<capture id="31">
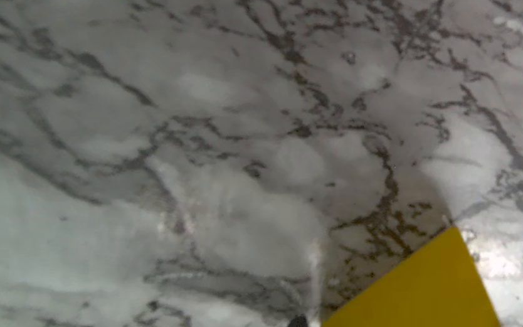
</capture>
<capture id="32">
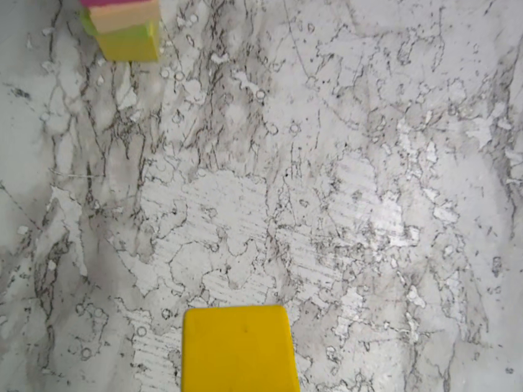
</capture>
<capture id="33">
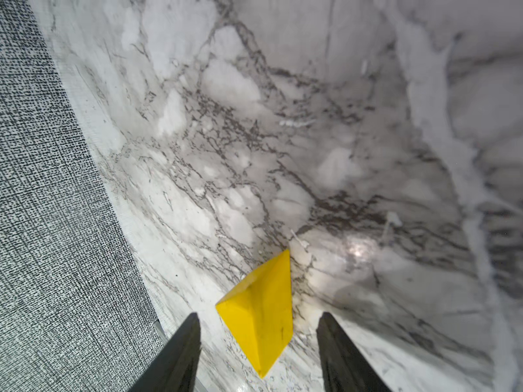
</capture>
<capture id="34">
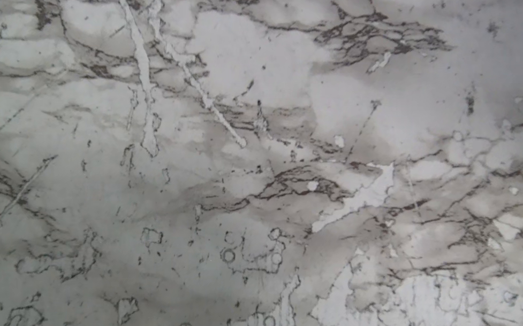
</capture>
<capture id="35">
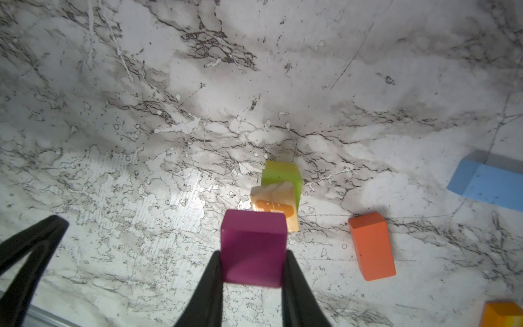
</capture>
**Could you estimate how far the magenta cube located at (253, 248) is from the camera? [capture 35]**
approximately 8.3 centimetres

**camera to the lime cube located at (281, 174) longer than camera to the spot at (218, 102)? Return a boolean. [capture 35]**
false

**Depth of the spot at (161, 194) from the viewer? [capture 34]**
approximately 14.7 centimetres

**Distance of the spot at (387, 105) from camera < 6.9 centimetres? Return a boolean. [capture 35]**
false

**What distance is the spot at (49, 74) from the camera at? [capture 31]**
approximately 8.7 centimetres

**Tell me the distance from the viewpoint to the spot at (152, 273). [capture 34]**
approximately 13.8 centimetres

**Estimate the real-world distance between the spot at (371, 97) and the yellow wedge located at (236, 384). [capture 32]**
approximately 19.3 centimetres

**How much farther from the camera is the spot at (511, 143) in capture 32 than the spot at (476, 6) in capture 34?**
5.0 centimetres

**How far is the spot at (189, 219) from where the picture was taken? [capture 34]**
approximately 14.8 centimetres

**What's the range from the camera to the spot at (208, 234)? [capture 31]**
approximately 10.0 centimetres

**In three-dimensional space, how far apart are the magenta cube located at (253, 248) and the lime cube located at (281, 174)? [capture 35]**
approximately 6.6 centimetres

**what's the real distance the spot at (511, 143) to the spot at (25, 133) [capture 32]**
approximately 28.0 centimetres

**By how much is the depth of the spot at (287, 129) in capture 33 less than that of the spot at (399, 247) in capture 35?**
10.7 centimetres

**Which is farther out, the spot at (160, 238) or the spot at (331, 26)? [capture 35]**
the spot at (160, 238)

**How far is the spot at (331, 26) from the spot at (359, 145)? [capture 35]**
approximately 9.7 centimetres

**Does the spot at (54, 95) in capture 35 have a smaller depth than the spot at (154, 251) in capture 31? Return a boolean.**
false

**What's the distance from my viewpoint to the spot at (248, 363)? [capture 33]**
approximately 19.3 centimetres

